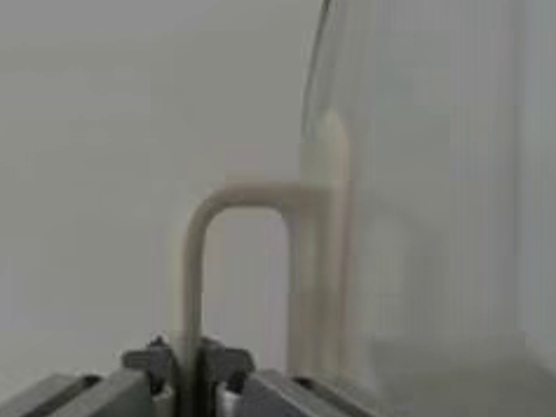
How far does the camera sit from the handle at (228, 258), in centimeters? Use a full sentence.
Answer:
In camera coordinates, the handle at (228, 258) has a depth of 58.5 centimetres.
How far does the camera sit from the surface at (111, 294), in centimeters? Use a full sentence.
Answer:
In camera coordinates, the surface at (111, 294) has a depth of 58.3 centimetres.
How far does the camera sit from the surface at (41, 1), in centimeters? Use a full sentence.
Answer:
In camera coordinates, the surface at (41, 1) has a depth of 52.4 centimetres.
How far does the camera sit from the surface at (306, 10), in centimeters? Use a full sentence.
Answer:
In camera coordinates, the surface at (306, 10) has a depth of 54.6 centimetres.
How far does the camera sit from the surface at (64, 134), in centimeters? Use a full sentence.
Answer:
In camera coordinates, the surface at (64, 134) has a depth of 54.9 centimetres.
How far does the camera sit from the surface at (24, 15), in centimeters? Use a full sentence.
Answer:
In camera coordinates, the surface at (24, 15) has a depth of 52.5 centimetres.
